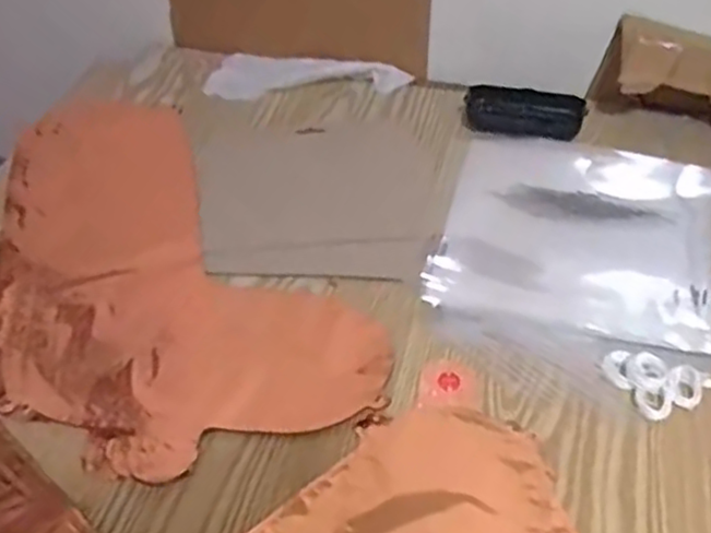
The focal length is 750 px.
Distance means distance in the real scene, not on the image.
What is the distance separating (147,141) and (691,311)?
0.511m

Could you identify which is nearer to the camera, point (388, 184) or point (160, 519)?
point (160, 519)

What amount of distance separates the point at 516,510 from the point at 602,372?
12.3 centimetres

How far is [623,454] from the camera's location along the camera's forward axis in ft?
1.520

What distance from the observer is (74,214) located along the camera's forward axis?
2.098ft

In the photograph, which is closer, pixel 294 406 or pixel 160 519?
pixel 160 519

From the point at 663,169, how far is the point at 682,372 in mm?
243

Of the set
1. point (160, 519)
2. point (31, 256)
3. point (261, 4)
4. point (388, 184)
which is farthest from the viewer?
point (261, 4)

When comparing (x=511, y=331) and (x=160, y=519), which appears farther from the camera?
(x=511, y=331)

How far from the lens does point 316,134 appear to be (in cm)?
73.1

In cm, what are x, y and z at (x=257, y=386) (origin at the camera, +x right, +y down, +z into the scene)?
(-6.6, 8.0, 50.7)

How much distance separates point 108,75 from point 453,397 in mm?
527

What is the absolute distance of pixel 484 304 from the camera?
54.5 cm

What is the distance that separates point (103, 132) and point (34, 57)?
0.685 ft

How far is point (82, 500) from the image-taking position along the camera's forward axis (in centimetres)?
45.8

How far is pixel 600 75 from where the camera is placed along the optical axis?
0.750 metres

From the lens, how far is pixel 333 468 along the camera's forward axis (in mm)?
464

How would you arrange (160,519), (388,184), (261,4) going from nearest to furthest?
(160,519) → (388,184) → (261,4)

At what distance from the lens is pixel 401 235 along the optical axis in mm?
614

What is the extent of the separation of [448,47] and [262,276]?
35.1 centimetres

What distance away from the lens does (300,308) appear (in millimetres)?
560

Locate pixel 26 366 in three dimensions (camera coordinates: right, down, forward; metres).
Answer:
(-0.229, 0.070, 0.533)

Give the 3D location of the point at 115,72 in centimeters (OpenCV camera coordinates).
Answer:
(-25.3, -20.5, 80.2)
